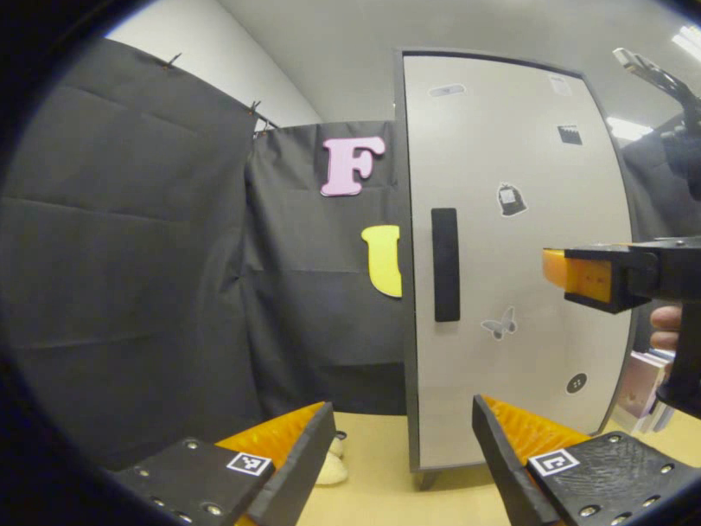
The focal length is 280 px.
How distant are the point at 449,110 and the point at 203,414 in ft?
3.87

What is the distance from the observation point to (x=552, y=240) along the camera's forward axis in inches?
11.98

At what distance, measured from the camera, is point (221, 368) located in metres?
0.92

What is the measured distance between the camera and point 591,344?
0.940ft

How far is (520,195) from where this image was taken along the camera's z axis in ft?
1.03

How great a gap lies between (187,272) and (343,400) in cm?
80.7

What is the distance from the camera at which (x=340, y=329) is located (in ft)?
3.30

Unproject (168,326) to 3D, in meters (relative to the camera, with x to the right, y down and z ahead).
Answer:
(-0.633, 0.240, 0.772)

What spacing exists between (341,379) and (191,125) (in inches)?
51.18

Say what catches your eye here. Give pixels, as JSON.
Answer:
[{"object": "pale wooden tabletop", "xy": [381, 524]}]

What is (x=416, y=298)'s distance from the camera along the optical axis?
34.4cm

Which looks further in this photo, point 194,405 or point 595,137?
point 194,405

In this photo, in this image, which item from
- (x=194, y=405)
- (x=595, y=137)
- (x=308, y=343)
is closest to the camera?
(x=595, y=137)

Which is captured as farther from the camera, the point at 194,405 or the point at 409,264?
the point at 194,405

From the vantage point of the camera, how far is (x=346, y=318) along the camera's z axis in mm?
1010

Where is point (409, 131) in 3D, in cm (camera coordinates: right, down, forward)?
(7.7, -21.5, 34.8)

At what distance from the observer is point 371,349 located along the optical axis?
38.05 inches
